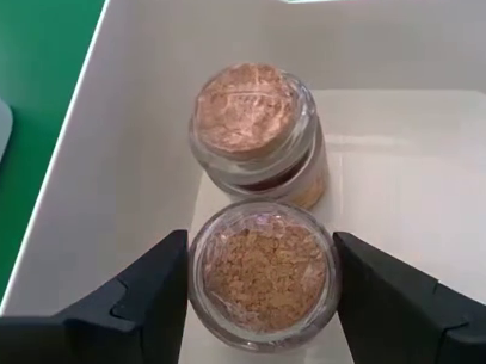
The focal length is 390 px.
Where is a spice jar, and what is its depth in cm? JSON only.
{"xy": [265, 283], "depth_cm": 8.7}
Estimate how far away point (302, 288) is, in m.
0.085
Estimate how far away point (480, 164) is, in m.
0.139
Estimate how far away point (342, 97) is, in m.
0.166
